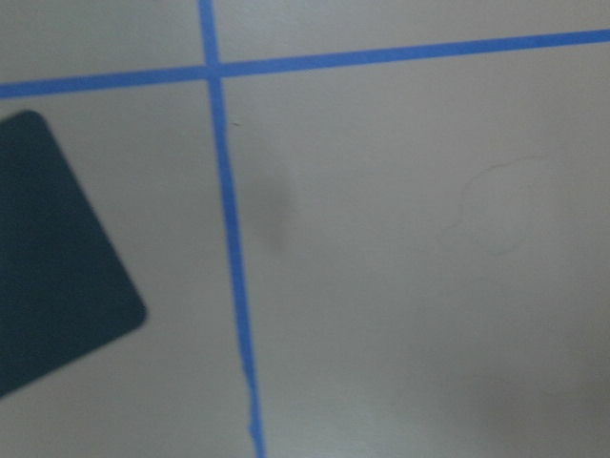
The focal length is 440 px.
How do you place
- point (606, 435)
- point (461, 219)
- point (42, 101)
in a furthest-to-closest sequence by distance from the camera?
point (606, 435), point (461, 219), point (42, 101)

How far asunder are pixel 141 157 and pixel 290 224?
111 millimetres

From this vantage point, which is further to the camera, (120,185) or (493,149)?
(493,149)

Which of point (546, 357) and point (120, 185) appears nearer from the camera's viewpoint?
point (120, 185)

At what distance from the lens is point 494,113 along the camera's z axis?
33.8 centimetres

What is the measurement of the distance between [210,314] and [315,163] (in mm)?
131

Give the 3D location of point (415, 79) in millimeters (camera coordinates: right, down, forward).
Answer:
(82, -110, 326)

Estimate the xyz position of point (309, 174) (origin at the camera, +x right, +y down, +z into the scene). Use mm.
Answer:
(3, -38, 316)

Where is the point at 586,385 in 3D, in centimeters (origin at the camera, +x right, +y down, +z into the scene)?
(23.1, 12.9, 36.0)

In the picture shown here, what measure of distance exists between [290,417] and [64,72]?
284 mm

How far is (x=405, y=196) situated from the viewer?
0.328 meters

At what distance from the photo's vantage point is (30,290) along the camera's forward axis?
28.9 cm

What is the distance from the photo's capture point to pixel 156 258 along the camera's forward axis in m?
0.302

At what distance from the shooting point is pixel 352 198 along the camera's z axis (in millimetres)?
322

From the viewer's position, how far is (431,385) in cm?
33.8

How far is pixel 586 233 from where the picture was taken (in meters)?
0.354

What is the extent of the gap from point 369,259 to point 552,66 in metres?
0.210

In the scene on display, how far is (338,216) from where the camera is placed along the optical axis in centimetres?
32.1

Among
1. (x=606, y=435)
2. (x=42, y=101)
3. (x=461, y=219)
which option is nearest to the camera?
(x=42, y=101)

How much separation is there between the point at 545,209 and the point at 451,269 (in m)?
0.092

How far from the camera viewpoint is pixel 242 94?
30.7 centimetres

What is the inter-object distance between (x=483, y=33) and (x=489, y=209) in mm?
134

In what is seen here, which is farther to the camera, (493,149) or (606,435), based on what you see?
(606,435)
